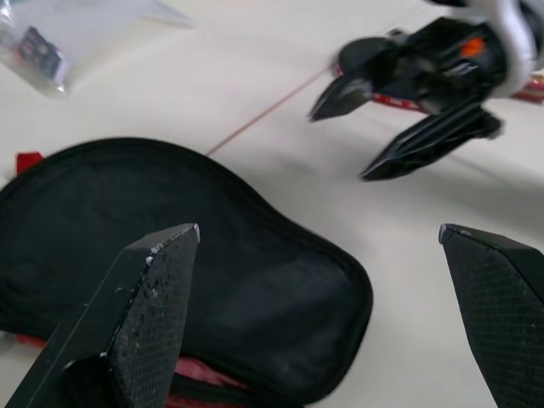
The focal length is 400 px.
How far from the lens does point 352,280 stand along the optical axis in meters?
0.264

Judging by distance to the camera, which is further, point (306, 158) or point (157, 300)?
point (306, 158)

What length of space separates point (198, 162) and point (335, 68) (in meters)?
0.231

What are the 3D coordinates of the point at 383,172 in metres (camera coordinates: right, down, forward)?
(0.069, -0.020, 0.242)

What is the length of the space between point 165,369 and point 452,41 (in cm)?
22.8

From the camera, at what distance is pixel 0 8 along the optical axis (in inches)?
16.70

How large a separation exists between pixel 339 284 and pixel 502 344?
0.630 ft

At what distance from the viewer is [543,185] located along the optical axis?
34.7 centimetres

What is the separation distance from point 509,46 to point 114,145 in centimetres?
29.2

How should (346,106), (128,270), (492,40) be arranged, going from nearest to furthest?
(128,270) < (492,40) < (346,106)

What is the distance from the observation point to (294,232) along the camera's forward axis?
0.286 m

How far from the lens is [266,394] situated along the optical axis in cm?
21.2

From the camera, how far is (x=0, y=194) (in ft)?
0.945

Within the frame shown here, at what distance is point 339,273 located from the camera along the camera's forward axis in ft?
0.879

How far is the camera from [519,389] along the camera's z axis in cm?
6.8

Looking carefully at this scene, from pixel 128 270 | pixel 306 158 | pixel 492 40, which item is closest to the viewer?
pixel 128 270

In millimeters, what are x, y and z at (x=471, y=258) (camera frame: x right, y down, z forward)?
(45, 12, 87)

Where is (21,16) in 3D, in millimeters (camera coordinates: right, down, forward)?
(-265, -199, 422)

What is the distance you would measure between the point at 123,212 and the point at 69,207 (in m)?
0.039

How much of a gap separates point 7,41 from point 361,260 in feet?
1.404

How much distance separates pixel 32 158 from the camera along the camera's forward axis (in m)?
0.311

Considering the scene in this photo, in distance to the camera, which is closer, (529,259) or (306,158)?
(529,259)
